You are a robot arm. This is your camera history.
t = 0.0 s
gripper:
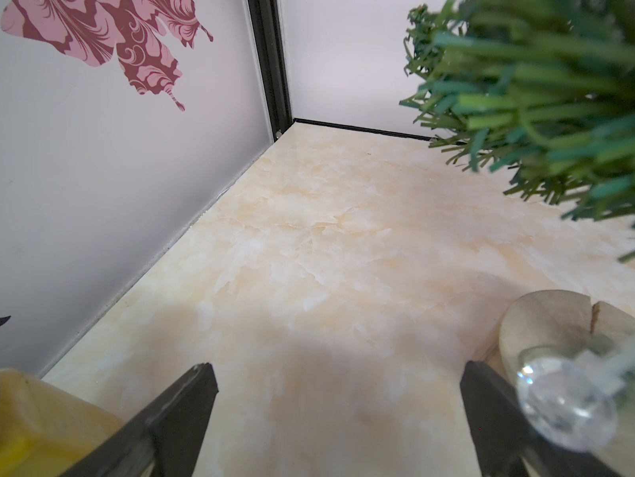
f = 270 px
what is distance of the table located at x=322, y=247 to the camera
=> 25.6 cm.
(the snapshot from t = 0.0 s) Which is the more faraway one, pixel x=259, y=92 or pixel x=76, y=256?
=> Pixel x=259, y=92.
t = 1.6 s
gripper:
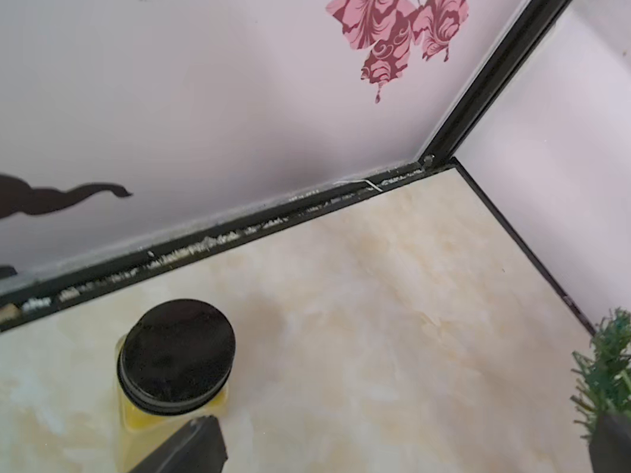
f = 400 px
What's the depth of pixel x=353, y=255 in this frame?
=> 38.2 cm.
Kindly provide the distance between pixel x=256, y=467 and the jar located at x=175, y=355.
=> 12.1 cm.
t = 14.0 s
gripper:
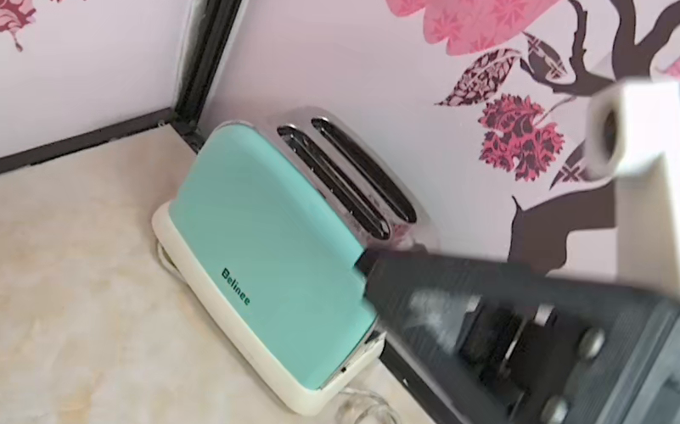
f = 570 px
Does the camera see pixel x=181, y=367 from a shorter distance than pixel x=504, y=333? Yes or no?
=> No.
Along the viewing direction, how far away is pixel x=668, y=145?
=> 22.5 cm.
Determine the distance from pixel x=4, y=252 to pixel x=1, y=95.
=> 18.3 cm.
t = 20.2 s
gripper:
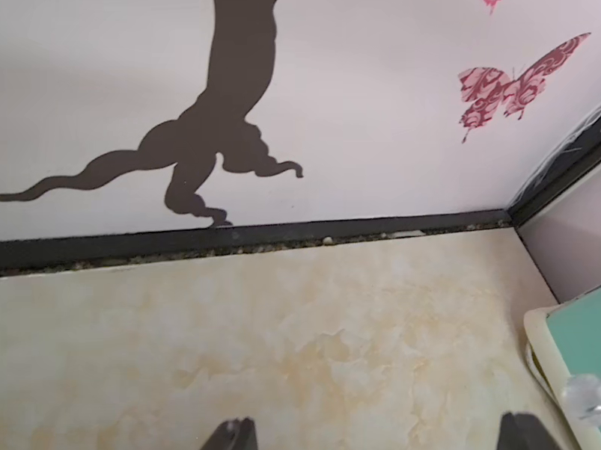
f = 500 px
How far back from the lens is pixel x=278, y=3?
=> 33.9 cm.
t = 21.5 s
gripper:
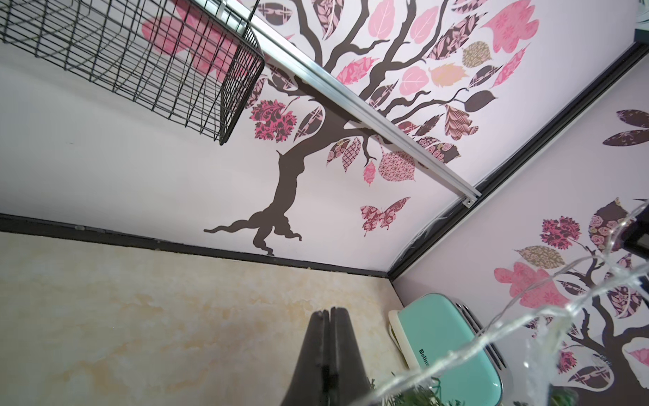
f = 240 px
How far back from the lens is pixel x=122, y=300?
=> 37.5 cm.
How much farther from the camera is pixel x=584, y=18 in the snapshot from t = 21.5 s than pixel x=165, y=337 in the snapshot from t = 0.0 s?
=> 28.8 cm.
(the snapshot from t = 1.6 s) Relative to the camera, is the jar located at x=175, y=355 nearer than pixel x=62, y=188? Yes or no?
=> Yes.
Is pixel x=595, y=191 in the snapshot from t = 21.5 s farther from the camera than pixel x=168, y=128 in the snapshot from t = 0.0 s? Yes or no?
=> Yes.
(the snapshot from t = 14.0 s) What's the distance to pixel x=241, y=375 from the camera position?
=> 59.9 cm.
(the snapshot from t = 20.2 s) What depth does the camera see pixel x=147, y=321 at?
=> 42.0 cm.
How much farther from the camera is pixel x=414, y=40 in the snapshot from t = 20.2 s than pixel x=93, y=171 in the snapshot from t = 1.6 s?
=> 13.0 cm.
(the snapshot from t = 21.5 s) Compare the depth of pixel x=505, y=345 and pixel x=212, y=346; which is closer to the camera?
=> Pixel x=212, y=346.
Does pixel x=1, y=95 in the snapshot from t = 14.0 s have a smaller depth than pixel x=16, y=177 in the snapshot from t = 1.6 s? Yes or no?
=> No.
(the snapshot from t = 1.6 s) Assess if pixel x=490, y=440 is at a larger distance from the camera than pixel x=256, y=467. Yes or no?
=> Yes.
